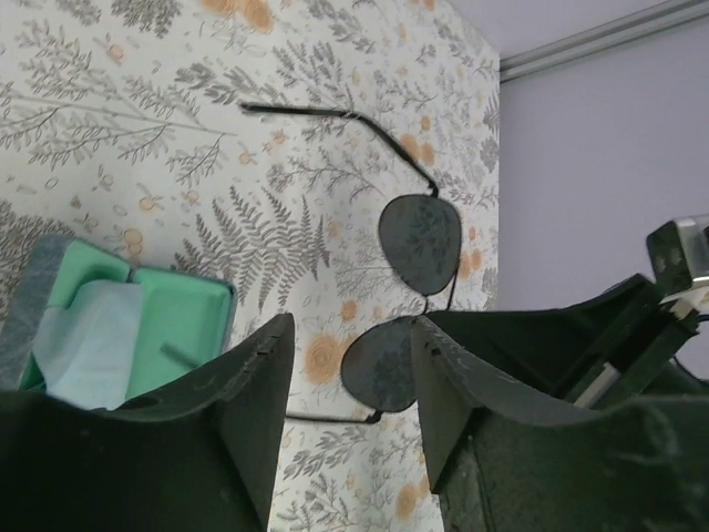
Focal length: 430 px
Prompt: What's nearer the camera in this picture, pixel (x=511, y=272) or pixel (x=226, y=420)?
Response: For pixel (x=511, y=272) versus pixel (x=226, y=420), closer to the camera is pixel (x=226, y=420).

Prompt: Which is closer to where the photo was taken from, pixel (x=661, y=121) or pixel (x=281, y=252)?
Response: The nearer to the camera, of pixel (x=661, y=121) and pixel (x=281, y=252), is pixel (x=281, y=252).

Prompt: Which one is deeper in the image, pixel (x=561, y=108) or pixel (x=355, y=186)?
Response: Measured from the camera, the farther of pixel (x=355, y=186) and pixel (x=561, y=108) is pixel (x=561, y=108).

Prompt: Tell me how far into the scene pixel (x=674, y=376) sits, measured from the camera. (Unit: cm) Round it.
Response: The estimated depth of pixel (x=674, y=376) from the camera is 21 cm.

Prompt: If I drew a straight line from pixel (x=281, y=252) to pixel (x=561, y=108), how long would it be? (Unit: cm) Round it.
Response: The segment joining pixel (x=281, y=252) and pixel (x=561, y=108) has a length of 55 cm.

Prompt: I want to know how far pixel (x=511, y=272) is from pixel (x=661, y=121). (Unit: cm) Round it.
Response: The distance of pixel (x=511, y=272) from pixel (x=661, y=121) is about 29 cm.

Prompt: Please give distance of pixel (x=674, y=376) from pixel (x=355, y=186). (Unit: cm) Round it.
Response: The distance from pixel (x=674, y=376) to pixel (x=355, y=186) is 31 cm.

